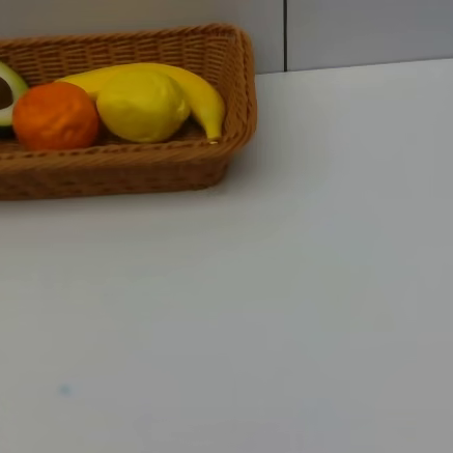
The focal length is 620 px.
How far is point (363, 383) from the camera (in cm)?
41.3
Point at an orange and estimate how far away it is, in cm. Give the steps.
Position in the image: (55, 116)
Edge pixels: (12, 116), (97, 116)
Apparent span = 97 - 12 = 85 px
Actual span ~ 7.3 cm
Distance = focal length * actual span / apparent span = 620 * 7.3 / 85 = 53.2 cm
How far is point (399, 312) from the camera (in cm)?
44.8
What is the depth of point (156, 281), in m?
0.49
